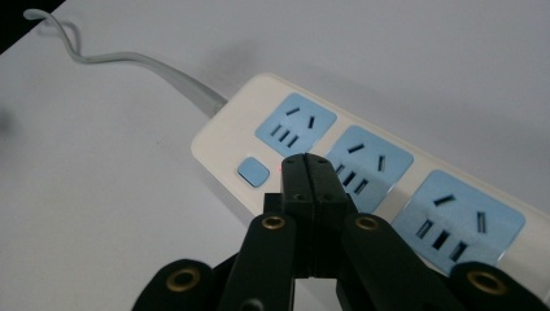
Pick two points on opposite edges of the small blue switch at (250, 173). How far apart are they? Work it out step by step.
True size ≈ 1.2 cm
Edges: (245, 180), (261, 163)
Size in pixels = √((261 - 245)² + (180 - 163)²) = 23 px
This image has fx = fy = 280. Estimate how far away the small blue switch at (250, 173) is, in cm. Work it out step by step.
Distance from the camera = focal length · true size / size in pixels = 280 · 1.2 / 23 = 14.6 cm
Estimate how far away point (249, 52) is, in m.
0.236
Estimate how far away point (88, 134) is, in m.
0.260
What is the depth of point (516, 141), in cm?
13.8
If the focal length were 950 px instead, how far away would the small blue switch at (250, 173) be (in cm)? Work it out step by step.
Distance from the camera = focal length · true size / size in pixels = 950 · 1.2 / 23 = 49.6 cm
